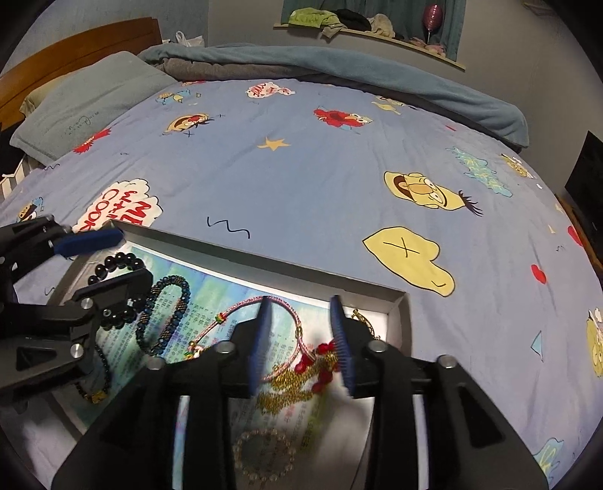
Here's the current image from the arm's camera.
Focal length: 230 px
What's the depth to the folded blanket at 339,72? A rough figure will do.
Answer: 67 cm
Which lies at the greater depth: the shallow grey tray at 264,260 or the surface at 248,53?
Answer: the surface at 248,53
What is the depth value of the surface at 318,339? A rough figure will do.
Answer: 15 cm
